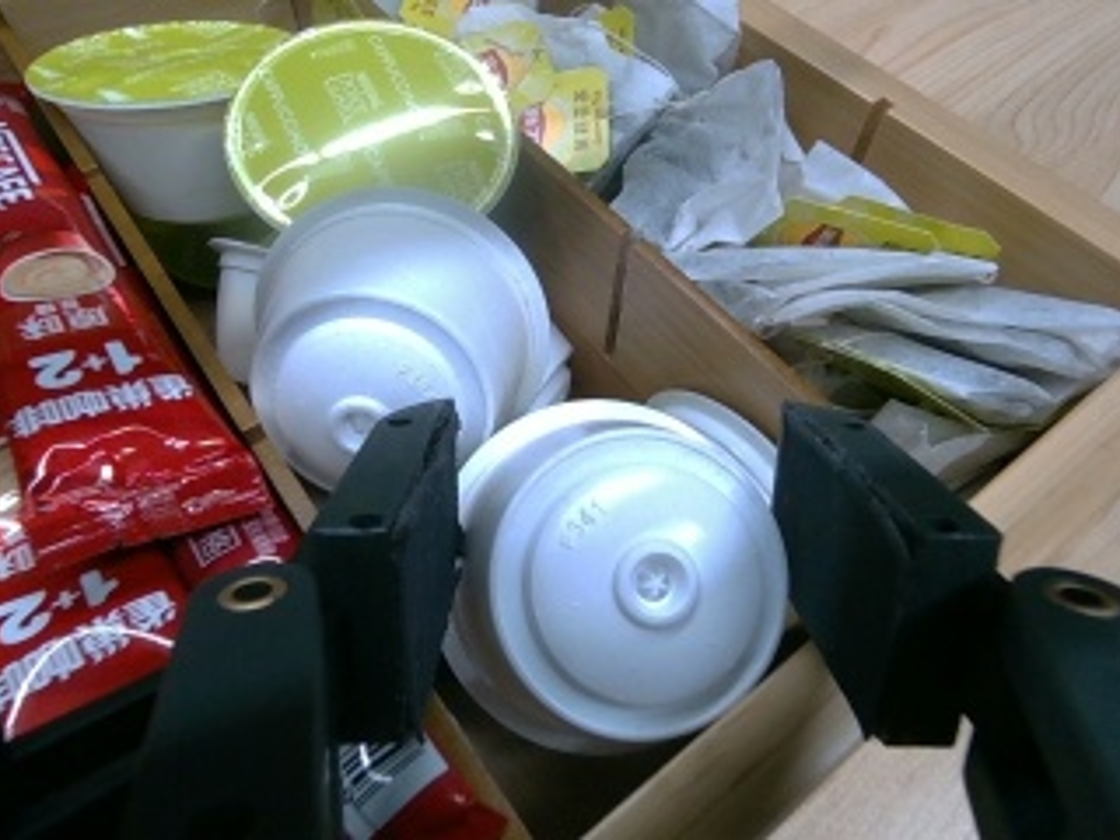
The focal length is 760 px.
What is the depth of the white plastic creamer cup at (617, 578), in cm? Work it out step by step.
Physical size ~ 3.6 cm
Edges: (467, 563), (784, 596)
Size in pixels = sqrt((784 - 467)**2 + (596 - 563)**2) = 319 px
Distance from the camera = focal length * physical size / size in pixels = 760 * 3.6 / 319 = 8.6 cm
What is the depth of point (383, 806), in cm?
8.3
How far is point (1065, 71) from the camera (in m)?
0.31
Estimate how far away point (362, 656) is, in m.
0.07
